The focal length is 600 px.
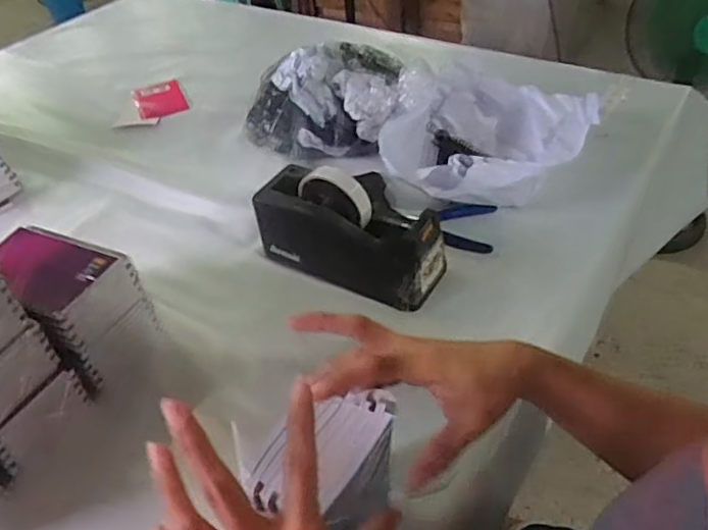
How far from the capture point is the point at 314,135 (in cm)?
79.9

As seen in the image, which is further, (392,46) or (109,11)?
(109,11)

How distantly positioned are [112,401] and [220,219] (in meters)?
0.27

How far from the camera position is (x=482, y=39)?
5.482 ft

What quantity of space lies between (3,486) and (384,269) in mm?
389

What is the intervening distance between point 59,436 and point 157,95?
0.63 metres

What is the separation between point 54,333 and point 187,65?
70.2cm

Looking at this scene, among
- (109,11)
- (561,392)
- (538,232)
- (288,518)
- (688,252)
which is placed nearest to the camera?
(288,518)

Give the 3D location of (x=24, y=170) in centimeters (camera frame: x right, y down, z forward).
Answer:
(-46.4, -13.3, 85.3)

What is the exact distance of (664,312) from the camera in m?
1.58

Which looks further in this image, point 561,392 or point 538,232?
point 538,232

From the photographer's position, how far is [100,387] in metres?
0.58

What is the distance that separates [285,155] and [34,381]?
1.409 ft

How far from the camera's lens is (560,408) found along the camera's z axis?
1.349 ft

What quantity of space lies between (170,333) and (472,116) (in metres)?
0.49

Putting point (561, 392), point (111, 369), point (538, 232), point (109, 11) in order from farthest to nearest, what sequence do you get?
point (109, 11) → point (538, 232) → point (111, 369) → point (561, 392)

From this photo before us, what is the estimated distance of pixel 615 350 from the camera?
4.874 ft

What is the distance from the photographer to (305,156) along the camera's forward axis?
83.0 cm

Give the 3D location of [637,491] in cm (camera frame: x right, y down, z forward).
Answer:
(15.8, 12.7, 33.7)

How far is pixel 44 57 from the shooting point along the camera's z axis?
121.8 cm

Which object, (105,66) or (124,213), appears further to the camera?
(105,66)

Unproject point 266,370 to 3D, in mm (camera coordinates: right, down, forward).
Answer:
(-85, 103, 590)

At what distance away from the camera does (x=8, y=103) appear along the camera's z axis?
1048mm
